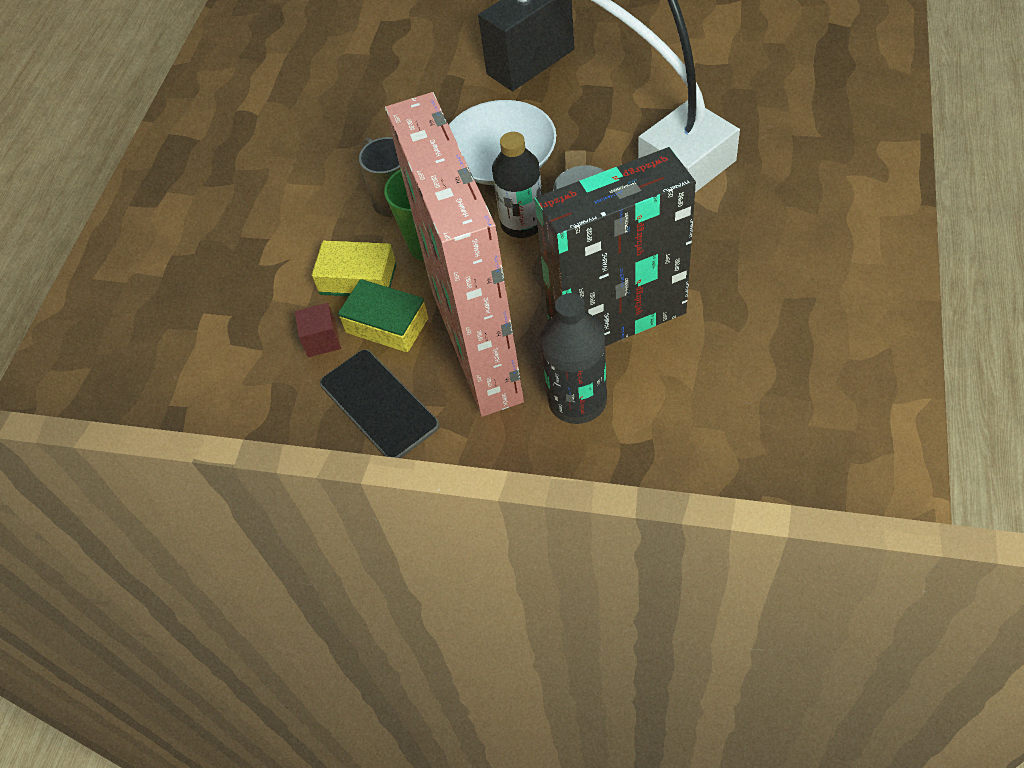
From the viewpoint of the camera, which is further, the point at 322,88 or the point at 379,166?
the point at 322,88

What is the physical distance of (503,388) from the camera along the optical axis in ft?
3.813

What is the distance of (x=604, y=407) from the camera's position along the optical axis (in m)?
1.183

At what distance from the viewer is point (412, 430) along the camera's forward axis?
1183 mm

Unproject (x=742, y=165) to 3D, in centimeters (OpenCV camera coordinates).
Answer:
(30.9, -29.3, 137.5)

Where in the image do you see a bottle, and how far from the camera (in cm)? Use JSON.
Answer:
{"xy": [574, 361], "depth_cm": 107.4}

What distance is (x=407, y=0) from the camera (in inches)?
64.80

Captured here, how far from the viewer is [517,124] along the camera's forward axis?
4.719 ft

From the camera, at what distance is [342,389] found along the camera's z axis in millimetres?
1225

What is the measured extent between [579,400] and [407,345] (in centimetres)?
23.9

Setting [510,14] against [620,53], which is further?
[620,53]

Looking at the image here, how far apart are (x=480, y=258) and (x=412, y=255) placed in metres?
0.382

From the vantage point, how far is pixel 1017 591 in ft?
1.863

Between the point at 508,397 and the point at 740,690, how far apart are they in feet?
1.576

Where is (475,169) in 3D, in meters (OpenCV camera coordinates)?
(-0.050, -0.295, 1.413)

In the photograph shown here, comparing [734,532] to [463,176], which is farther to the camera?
[463,176]

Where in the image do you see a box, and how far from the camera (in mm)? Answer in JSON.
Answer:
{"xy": [621, 243], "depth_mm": 1092}

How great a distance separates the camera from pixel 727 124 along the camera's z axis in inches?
52.62

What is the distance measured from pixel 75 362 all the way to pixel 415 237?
18.04 inches
